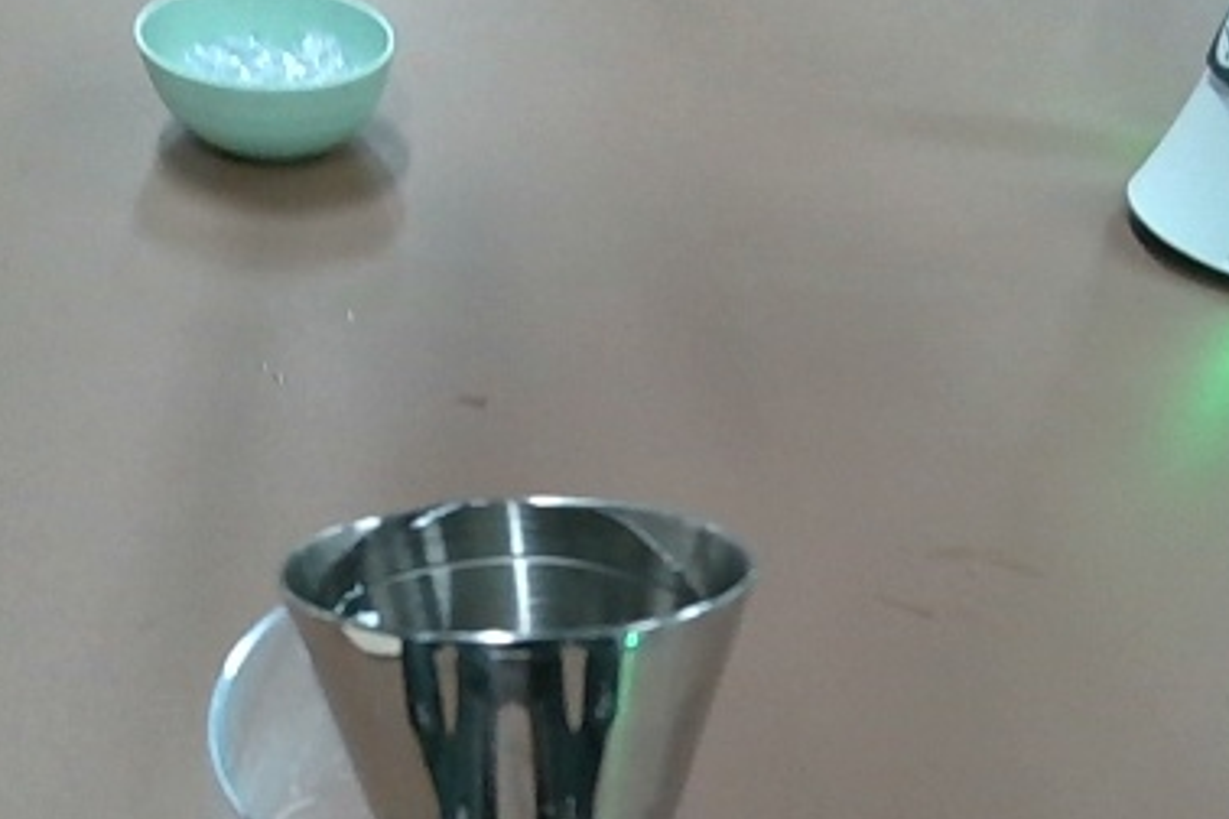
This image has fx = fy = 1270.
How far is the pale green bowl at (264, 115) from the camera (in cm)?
63.0
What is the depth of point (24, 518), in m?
0.47
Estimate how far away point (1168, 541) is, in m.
0.54
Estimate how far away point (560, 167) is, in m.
0.71
